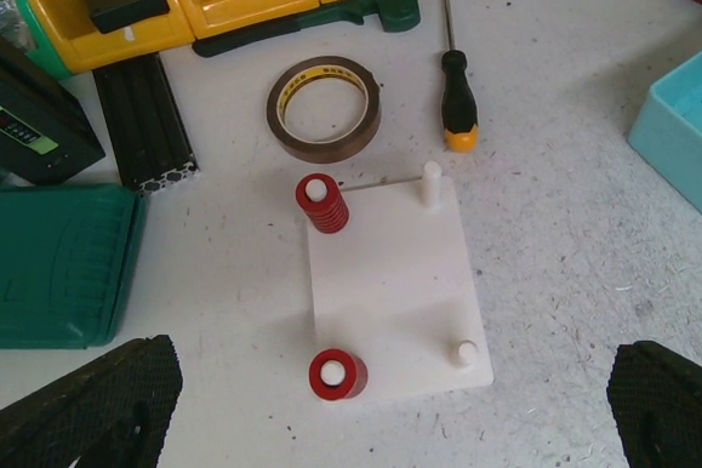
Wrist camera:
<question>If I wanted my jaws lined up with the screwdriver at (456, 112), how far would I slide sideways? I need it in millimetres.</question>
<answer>45 to the right</answer>
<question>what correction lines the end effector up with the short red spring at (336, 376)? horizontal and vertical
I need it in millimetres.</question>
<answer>37 to the left, 142 down</answer>
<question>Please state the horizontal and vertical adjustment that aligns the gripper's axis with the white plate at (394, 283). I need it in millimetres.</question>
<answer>4 to the left, 133 down</answer>
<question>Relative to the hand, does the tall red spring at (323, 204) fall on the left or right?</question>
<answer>left</answer>
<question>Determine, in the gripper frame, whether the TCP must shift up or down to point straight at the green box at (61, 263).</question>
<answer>down</answer>
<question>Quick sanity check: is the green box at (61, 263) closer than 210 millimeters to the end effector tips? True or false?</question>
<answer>false</answer>
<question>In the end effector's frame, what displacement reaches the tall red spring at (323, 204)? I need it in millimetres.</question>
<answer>53 to the left, 70 down, 220 forward</answer>
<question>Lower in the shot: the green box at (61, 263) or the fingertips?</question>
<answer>the fingertips</answer>
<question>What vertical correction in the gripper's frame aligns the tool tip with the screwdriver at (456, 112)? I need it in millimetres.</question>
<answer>29 down</answer>
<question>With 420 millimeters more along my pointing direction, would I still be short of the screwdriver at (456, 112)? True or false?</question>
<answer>false</answer>
